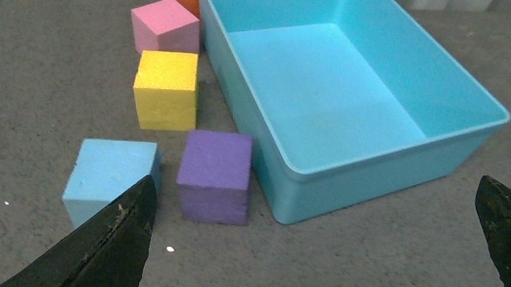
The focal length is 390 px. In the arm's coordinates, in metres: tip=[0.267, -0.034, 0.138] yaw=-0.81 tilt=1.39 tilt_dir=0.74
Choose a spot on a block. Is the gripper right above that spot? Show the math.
Block: pixel (213, 172)
Going straight down, the gripper lands: below the image
Offset right in the image ≈ -0.036 m
Offset up in the image ≈ 0.142 m
Image right, in the arm's axes = (cos(yaw), sin(yaw)) = (cos(-0.81), sin(-0.81)) = (0.689, -0.724)
Image up, in the arm's axes = (-sin(yaw), cos(yaw)) = (0.724, 0.689)
Move = offset right × image right + offset up × image up = -0.036 × (0.689, -0.724) + 0.142 × (0.724, 0.689) = (0.078, 0.124) m
Target = tip + move = (0.267, -0.034) + (0.078, 0.124) = (0.345, 0.090) m
Length of the move = √(0.078² + 0.124²) = 0.146 m
Lined up (within 0.02 m)? 0.146 ≥ 0.02, so no
